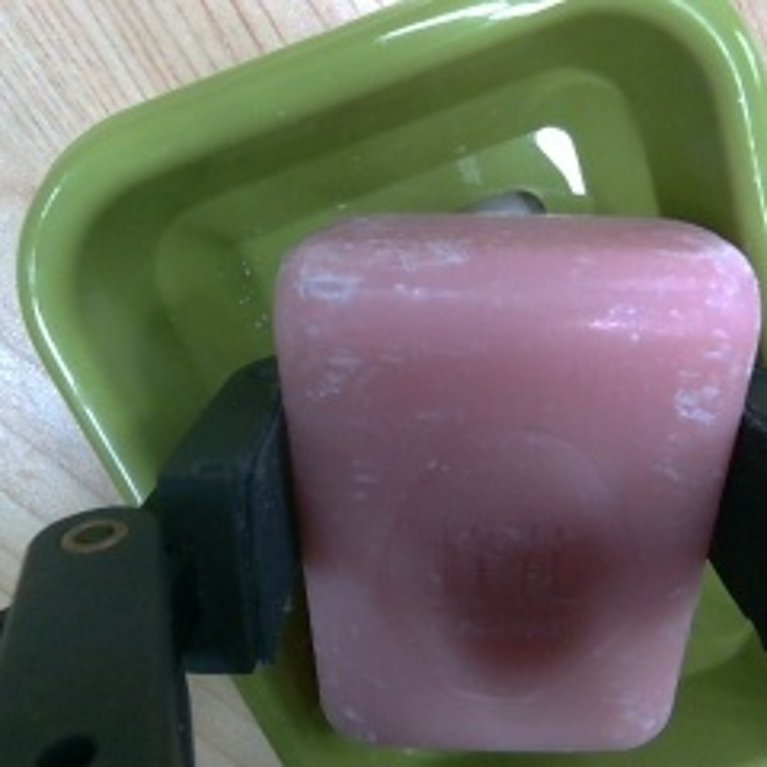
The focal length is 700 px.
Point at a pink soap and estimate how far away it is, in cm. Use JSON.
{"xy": [516, 353], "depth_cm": 7.3}
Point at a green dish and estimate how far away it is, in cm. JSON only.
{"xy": [586, 103], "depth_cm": 10.3}
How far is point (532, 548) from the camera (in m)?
0.081
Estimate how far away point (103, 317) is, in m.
0.085
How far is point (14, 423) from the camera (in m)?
0.119
